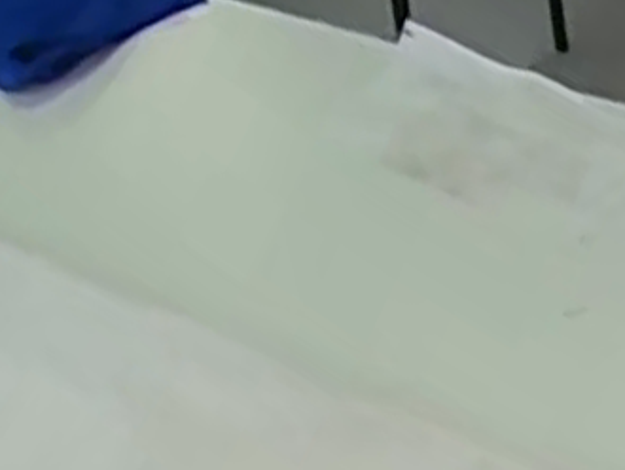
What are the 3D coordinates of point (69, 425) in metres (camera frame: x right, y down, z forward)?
(-0.092, 0.073, 0.526)

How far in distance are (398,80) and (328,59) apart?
0.057 meters

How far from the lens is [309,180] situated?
2.169 ft

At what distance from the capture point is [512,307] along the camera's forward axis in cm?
57.2

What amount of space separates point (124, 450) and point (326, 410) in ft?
0.252

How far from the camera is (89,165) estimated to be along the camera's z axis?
2.310 feet

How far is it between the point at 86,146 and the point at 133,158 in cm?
2.9

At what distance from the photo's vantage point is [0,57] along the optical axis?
0.793 metres

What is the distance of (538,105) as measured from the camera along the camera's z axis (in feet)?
2.137

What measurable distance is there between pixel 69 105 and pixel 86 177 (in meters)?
0.059

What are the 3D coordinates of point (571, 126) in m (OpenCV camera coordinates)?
(0.124, -0.052, 0.638)

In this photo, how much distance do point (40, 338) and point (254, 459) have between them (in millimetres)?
121

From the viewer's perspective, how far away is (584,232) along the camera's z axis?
1.921 feet

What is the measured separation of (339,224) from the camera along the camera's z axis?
2.075ft

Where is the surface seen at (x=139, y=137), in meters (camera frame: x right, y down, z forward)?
(-0.089, -0.051, 0.715)

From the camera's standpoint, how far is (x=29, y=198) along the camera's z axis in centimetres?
69.3

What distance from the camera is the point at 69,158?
2.332 ft
